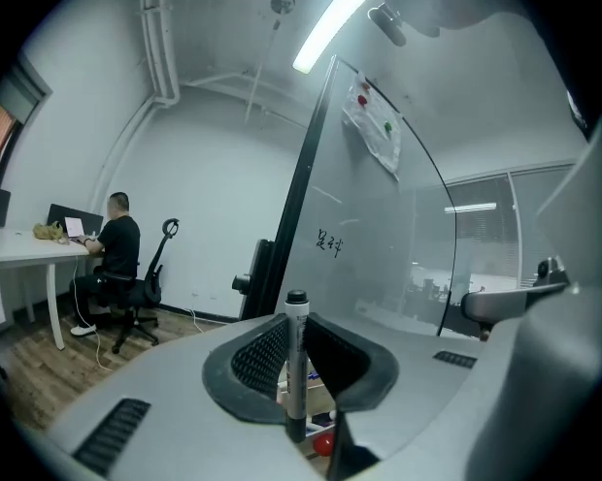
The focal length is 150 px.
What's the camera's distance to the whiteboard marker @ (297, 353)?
0.10 meters
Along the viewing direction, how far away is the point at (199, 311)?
1.62 meters
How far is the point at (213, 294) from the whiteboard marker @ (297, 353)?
2.10 meters
